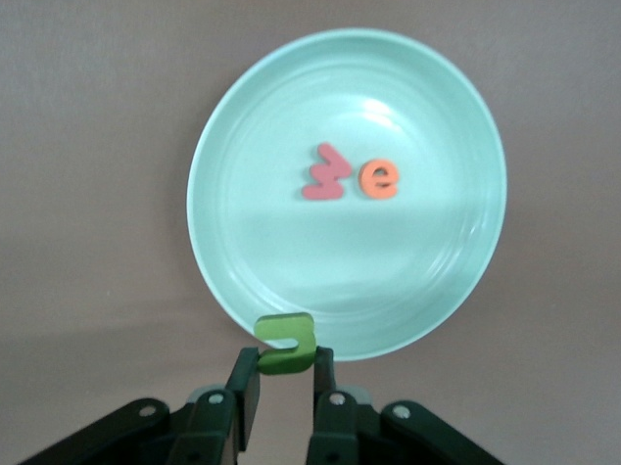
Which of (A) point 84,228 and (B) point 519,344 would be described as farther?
(B) point 519,344

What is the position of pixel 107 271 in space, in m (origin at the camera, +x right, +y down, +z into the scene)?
(-0.125, 0.024, 0.233)

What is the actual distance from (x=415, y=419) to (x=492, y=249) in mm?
176

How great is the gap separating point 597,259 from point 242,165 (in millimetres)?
286

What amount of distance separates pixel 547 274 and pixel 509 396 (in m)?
0.109

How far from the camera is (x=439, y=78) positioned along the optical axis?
8.76 inches

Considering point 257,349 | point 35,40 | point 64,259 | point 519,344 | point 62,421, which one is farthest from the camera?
point 519,344

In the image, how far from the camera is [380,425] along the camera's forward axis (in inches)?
4.35

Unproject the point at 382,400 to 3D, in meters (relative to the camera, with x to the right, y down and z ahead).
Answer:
(0.056, 0.130, 0.291)

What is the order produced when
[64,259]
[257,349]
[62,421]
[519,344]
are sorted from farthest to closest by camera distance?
[519,344]
[62,421]
[64,259]
[257,349]

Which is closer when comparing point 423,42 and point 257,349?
point 257,349

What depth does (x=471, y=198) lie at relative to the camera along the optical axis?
25.2 cm

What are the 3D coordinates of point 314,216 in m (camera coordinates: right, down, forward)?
(0.003, -0.010, 0.243)

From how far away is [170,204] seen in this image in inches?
9.09

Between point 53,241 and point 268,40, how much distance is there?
17.4 cm

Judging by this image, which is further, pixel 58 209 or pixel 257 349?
pixel 58 209

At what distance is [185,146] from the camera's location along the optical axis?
0.739ft

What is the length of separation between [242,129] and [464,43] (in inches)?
6.05

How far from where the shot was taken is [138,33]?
20.8 centimetres

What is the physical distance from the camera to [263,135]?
8.78 inches

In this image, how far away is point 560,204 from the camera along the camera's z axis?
0.920 ft

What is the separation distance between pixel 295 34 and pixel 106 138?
0.125m

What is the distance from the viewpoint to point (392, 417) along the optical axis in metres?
0.107
